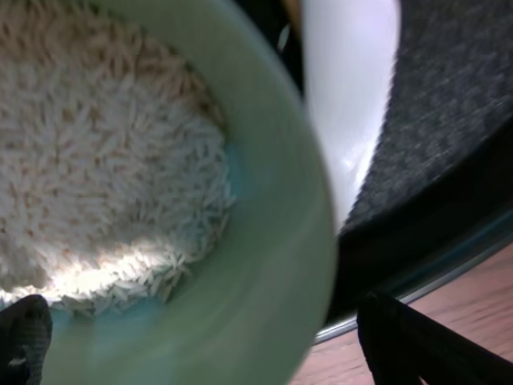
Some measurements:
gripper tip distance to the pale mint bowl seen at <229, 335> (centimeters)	0.9
